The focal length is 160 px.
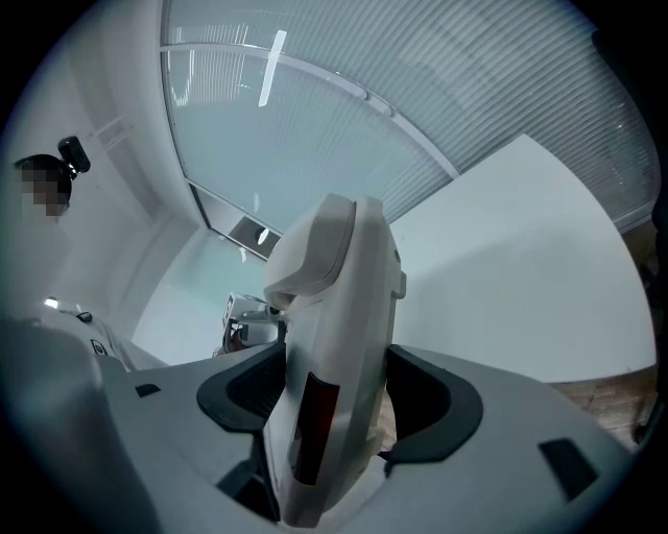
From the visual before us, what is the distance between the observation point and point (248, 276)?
180.9 cm

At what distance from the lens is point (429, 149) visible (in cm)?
40.7

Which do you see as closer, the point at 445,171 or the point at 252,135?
the point at 445,171

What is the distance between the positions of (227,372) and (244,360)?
16mm

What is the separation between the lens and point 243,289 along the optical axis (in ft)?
5.676

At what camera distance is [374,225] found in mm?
91

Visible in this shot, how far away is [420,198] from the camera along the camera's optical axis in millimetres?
575

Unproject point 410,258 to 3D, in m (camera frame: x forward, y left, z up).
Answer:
(0.466, -0.237, 0.025)

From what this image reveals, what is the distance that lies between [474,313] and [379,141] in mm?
581

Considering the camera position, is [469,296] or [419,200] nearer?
[469,296]

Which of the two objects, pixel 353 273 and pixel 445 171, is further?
pixel 445 171

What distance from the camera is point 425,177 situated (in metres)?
0.499

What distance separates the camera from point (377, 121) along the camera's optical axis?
0.403m

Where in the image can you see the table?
(523, 270)

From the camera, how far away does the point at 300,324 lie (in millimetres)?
107

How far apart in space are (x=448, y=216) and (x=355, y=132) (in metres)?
0.422

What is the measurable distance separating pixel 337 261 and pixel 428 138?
1.950ft

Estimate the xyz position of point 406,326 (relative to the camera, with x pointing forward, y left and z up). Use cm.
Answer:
(35.0, -17.3, -14.8)
